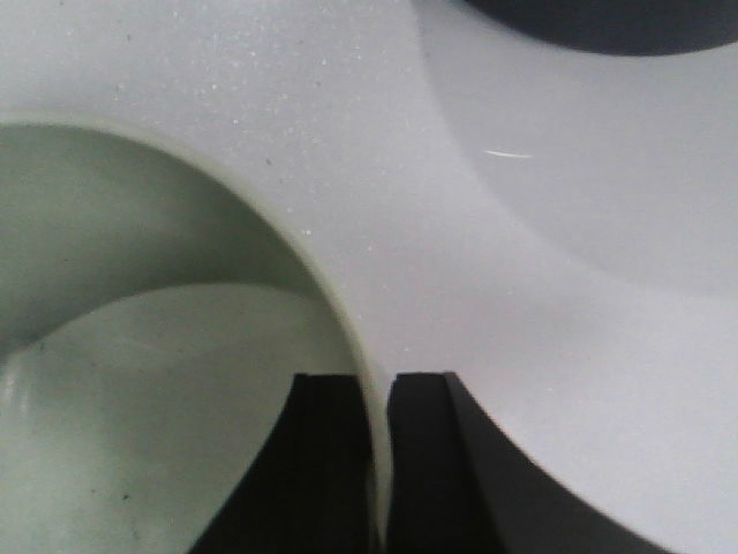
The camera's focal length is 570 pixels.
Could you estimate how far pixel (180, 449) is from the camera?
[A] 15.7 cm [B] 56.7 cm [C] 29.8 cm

A

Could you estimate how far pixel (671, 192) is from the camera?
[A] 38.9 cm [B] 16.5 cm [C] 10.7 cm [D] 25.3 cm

B

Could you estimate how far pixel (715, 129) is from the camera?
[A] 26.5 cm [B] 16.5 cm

B

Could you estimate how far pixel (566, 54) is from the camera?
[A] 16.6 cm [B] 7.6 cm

A

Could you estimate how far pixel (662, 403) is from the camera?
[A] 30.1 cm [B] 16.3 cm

B

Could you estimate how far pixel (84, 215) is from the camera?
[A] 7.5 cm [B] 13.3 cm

B

